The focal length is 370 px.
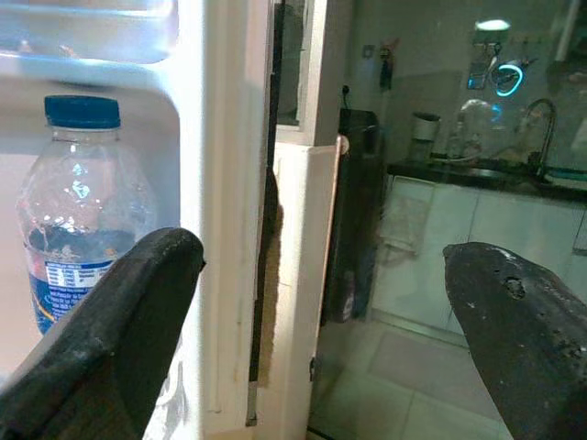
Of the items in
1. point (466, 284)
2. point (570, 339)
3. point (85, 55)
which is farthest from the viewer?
point (85, 55)

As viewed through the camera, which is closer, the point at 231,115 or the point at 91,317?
the point at 91,317

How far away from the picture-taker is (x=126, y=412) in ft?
0.21

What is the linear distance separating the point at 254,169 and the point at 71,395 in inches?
6.77

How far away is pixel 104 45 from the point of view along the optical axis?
0.16m

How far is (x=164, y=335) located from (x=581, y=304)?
81 millimetres

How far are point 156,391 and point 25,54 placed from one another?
0.16 meters

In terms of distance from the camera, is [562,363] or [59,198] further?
[59,198]

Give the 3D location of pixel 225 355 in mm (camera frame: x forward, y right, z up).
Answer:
(227, -42, -85)

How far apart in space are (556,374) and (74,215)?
18.5 cm

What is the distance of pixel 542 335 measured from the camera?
65 mm

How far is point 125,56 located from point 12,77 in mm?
53

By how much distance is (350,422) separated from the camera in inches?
37.95

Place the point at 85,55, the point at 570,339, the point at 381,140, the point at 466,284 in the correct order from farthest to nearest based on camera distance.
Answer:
the point at 381,140, the point at 85,55, the point at 466,284, the point at 570,339

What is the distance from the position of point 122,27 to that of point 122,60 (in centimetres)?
1.3

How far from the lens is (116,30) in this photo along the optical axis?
6.29 inches

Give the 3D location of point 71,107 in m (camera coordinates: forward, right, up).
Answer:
(0.162, -0.098, 0.048)

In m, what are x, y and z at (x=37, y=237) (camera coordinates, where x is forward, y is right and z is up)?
(0.169, -0.118, -0.010)

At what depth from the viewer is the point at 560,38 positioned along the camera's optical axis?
34.22 inches

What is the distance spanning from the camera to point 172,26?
0.16 meters

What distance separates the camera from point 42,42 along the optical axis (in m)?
0.16

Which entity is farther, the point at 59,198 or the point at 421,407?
the point at 421,407

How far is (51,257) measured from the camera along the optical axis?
16.8 cm
